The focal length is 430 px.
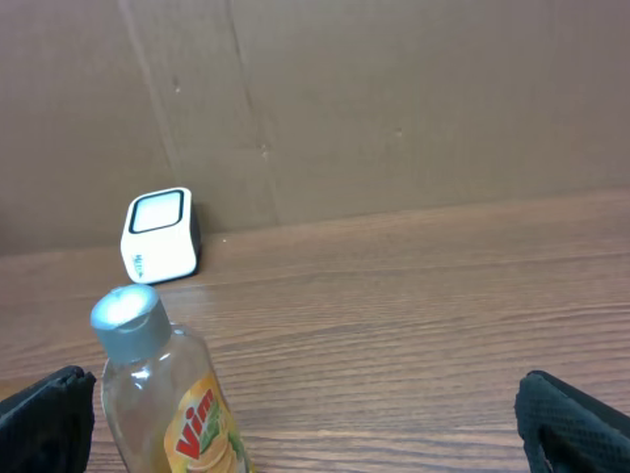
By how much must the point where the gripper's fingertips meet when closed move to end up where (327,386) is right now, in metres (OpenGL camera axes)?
(0.010, -0.087, -0.248)

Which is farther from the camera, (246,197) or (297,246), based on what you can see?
(246,197)

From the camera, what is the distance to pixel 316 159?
0.601m

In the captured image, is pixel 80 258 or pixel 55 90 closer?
pixel 55 90

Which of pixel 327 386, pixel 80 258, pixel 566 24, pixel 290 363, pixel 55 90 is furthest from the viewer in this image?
pixel 80 258

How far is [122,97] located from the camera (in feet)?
1.981

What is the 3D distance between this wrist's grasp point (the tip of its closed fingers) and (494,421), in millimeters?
246

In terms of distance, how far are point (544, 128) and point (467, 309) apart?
0.286 m

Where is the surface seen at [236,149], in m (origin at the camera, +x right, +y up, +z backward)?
(-0.113, 0.126, -0.613)

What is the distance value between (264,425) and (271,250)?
0.294 meters

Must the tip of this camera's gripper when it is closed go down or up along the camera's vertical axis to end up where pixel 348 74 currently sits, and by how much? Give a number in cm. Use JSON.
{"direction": "up", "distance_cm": 24.1}

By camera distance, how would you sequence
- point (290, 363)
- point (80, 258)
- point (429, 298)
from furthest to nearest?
point (80, 258), point (429, 298), point (290, 363)

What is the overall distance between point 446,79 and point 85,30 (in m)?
0.481

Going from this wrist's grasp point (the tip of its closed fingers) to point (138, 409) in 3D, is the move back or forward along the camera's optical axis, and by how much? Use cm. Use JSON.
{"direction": "forward", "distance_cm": 10.1}

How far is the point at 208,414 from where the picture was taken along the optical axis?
0.716 ft

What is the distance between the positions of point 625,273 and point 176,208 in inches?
20.29

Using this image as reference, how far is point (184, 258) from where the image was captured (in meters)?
0.544

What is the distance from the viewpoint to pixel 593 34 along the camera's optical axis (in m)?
0.480

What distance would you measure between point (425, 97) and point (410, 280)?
9.50 inches

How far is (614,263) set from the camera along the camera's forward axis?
42.0cm

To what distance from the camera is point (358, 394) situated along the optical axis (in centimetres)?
33.0

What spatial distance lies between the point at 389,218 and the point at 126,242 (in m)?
0.353

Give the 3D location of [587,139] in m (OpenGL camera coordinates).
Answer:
(0.343, 0.122, -0.532)

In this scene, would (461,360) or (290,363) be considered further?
(290,363)

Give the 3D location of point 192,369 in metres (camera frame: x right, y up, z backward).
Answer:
(-0.061, -0.066, -0.210)

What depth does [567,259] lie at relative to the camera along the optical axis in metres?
0.441

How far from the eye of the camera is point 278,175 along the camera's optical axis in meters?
0.622
